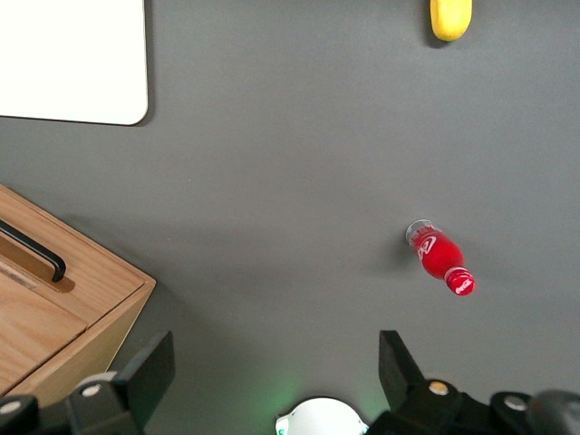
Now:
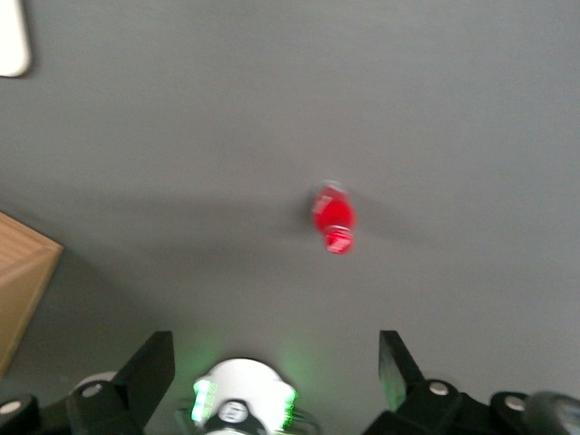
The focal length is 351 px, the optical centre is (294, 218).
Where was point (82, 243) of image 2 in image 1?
[175, 278]
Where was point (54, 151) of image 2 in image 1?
[159, 192]
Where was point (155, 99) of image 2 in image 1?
[259, 143]
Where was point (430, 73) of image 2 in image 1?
[528, 117]
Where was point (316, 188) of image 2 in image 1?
[413, 227]
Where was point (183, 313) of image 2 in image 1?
[268, 349]
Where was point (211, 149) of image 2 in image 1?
[309, 190]
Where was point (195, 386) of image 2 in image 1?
[277, 426]
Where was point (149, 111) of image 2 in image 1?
[252, 155]
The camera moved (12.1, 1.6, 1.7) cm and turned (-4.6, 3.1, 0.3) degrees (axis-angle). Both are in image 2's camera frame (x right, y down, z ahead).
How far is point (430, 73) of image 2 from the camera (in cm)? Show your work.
Same point in image 1: (528, 117)
Lens distortion: small
Corrected for the turn = (528, 117) rotated by (4.6, -3.1, -0.3) degrees = (507, 89)
Disparity in x = 507 - 430 = 77 px
Pixels from centre = 507 - 294 = 213 px
Depth = (focal length * move right - pixels from centre * move ahead) / disparity = (351 * 12.1 - 213 * 1.7) / 77 = (4247.1 - 362.1) / 77 = 3885 / 77 = 50.5 cm
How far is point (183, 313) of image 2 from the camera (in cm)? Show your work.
Same point in image 1: (268, 349)
Lens distortion: small
Corrected for the turn = (268, 349) rotated by (4.6, -3.1, -0.3) degrees = (250, 319)
Disparity in x = 250 - 183 = 67 px
Pixels from centre = 250 - 294 = -44 px
Depth = (focal length * move right - pixels from centre * move ahead) / disparity = (351 * 12.1 - (-44) * 1.7) / 67 = (4247.1 - (-74.8)) / 67 = 4321.9 / 67 = 64.5 cm
